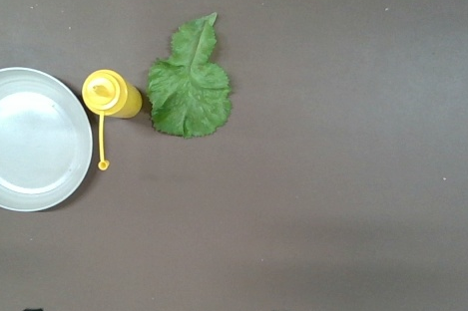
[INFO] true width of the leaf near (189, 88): 10.3 centimeters
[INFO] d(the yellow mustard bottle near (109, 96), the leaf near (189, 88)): 16.3 centimeters
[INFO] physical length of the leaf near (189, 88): 14.4 centimeters
